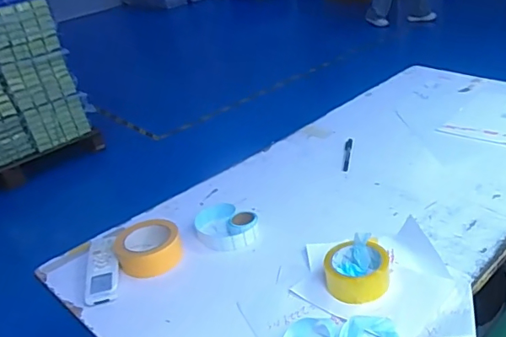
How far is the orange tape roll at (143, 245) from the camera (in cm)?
88.7
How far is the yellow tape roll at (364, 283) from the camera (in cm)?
78.2
